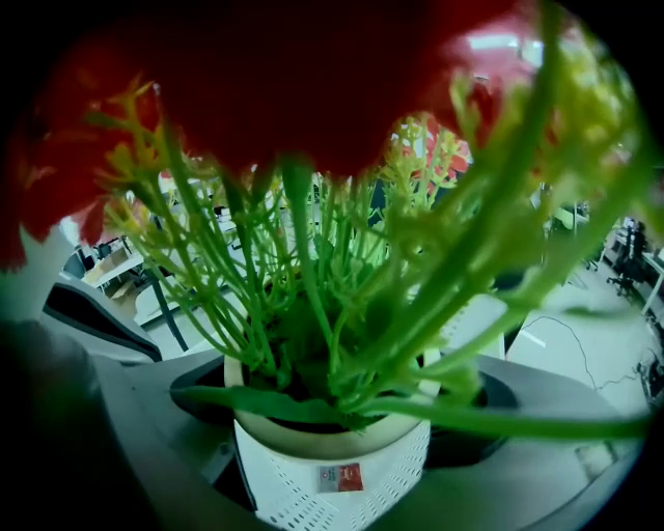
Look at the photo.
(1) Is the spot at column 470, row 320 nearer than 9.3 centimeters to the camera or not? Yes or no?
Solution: No.
